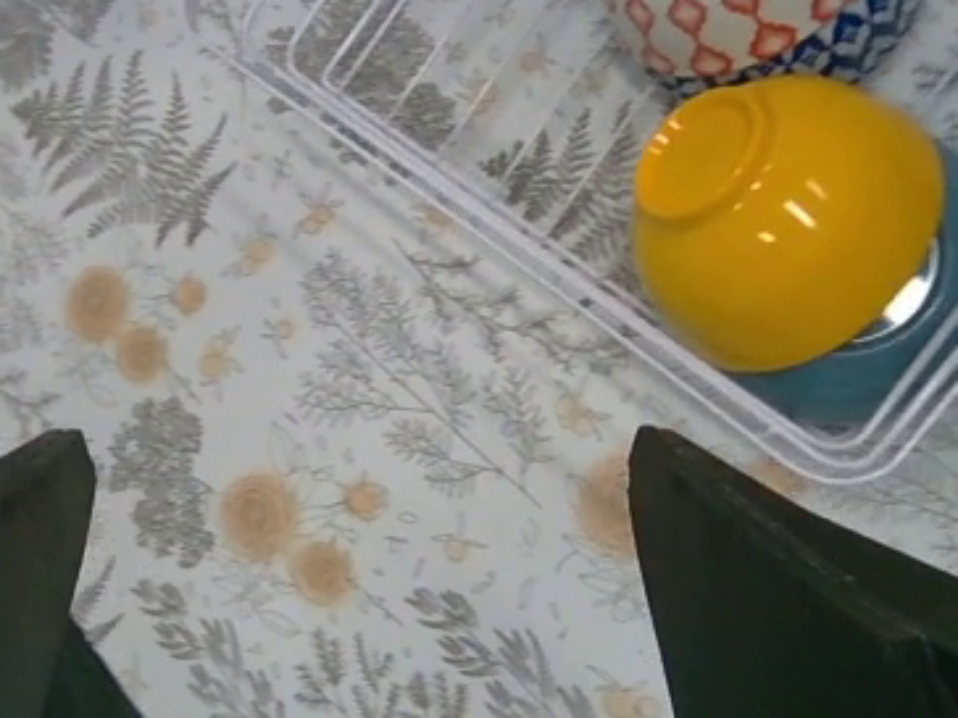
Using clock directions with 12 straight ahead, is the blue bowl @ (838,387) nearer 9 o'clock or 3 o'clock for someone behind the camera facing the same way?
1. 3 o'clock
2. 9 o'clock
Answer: 1. 3 o'clock
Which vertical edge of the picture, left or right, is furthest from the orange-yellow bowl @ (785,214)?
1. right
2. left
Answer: 2. left
